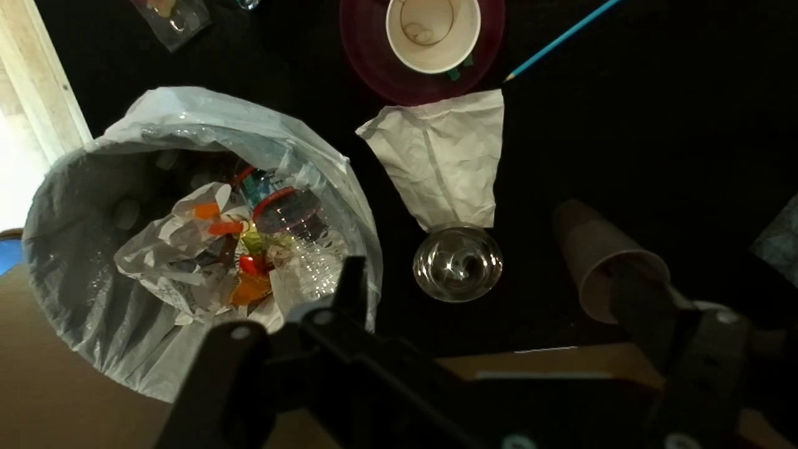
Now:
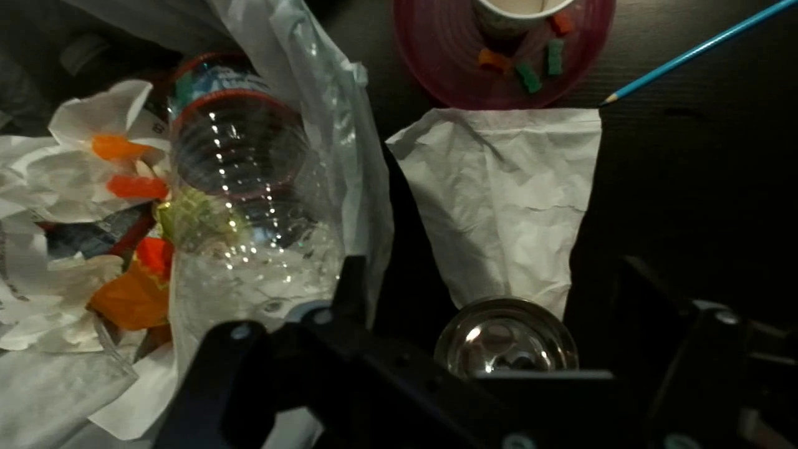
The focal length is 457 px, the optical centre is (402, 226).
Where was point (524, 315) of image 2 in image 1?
[466, 233]
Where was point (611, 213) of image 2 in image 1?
[518, 154]
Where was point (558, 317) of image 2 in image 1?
[490, 225]
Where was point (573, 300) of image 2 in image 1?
[498, 213]
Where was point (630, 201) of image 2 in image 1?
[530, 144]
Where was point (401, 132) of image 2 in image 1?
[365, 125]
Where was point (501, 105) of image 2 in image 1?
[433, 94]
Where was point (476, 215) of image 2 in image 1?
[427, 169]
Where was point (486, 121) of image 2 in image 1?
[424, 111]
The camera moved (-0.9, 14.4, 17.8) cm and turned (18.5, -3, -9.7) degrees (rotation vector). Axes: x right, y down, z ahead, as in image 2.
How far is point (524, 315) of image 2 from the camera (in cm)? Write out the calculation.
Match in image 1: (466, 233)
Lens distortion: small
Without the rotation = (466, 233) rotated by (-18.5, 3, 9.7) degrees = (480, 401)
Shift in y = 401 - 315 = 86 px
Pixels from centre = 401 - 226 = 175 px
Depth = (focal length · move down - pixels from centre · move ahead) / shift = (457 · 14.4 - 175 · 17.8) / 86 = (6580.8 - 3115) / 86 = 3465.8 / 86 = 40.3 cm
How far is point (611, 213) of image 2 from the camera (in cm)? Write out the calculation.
Match in image 1: (518, 154)
Lens distortion: small
Without the rotation = (518, 154) rotated by (-18.5, 3, 9.7) degrees = (543, 326)
Shift in y = 326 - 213 = 113 px
Pixels from centre = 326 - 226 = 100 px
Depth = (focal length · move down - pixels from centre · move ahead) / shift = (457 · 14.4 - 100 · 17.8) / 113 = (6580.8 - 1780) / 113 = 4800.8 / 113 = 42.5 cm
